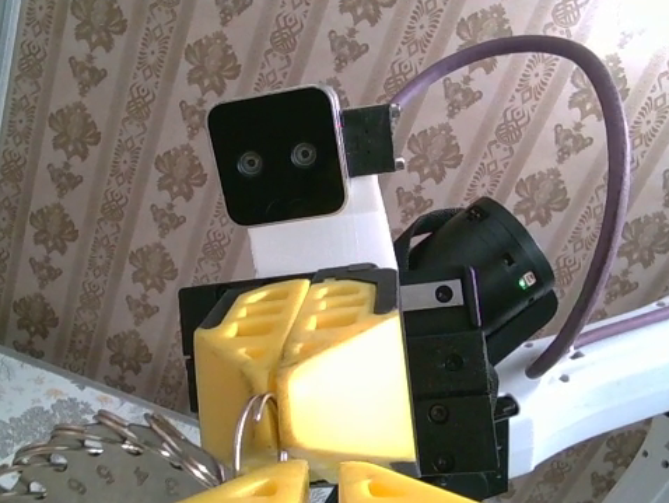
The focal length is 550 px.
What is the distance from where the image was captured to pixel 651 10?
0.611m

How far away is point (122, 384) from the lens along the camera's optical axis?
2.531ft

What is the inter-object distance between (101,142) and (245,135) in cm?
57.4

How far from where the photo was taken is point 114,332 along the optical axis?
750mm

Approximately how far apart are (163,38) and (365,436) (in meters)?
0.637

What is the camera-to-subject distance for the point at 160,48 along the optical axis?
0.644 meters

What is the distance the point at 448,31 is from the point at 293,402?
1.992 feet

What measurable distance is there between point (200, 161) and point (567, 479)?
0.675 m

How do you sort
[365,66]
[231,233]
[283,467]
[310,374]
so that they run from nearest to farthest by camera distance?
[283,467] → [310,374] → [365,66] → [231,233]

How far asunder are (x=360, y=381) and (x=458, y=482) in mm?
179

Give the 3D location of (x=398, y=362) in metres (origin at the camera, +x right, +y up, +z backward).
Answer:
(0.014, -0.025, -0.121)

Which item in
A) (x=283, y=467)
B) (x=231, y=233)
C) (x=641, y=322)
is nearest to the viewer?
(x=283, y=467)

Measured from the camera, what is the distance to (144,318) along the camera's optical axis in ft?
2.431

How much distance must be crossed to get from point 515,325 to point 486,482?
0.082 meters

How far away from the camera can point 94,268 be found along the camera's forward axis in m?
0.724

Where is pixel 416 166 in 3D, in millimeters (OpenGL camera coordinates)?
(98, 102, -668)

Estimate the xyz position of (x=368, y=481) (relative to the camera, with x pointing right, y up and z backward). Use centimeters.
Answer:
(0.5, -3.4, -7.9)

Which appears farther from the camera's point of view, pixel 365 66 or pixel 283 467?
pixel 365 66

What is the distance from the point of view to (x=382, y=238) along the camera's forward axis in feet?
0.647

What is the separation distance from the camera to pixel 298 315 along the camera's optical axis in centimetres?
13.1

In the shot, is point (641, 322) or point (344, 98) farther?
point (344, 98)

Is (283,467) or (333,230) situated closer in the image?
(283,467)

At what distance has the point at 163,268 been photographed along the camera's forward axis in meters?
0.719
